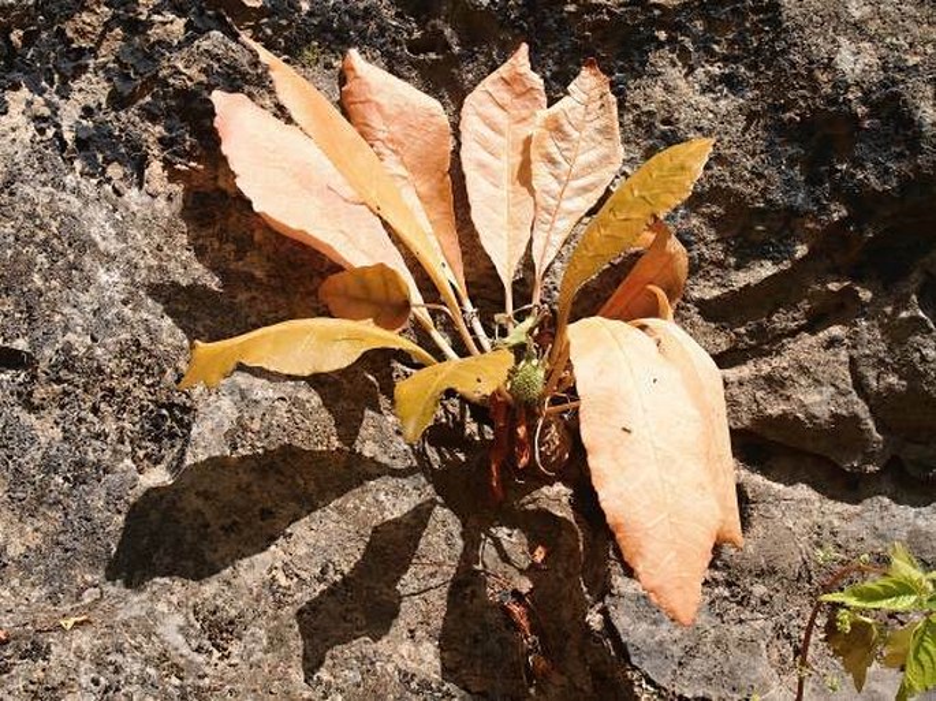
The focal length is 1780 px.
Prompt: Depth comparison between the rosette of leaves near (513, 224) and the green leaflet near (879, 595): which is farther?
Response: The rosette of leaves.

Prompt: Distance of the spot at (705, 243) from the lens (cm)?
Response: 97.0 cm.

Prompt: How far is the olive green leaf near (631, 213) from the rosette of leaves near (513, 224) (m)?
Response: 0.101 m.

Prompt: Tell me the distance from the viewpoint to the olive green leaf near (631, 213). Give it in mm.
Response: 840 mm.

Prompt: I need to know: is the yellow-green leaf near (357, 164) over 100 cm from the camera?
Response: No.

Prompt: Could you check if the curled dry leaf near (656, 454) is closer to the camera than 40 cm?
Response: No.

